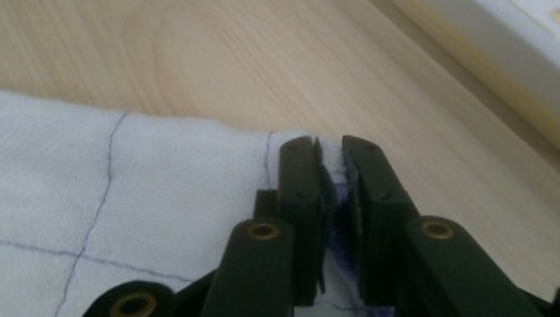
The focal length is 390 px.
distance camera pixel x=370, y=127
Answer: ~12.4 cm
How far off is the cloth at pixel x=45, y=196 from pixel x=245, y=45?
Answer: ~7.8 cm
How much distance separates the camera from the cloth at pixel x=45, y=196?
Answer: ~10.2 cm
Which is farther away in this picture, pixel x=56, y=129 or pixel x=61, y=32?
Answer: Pixel x=61, y=32
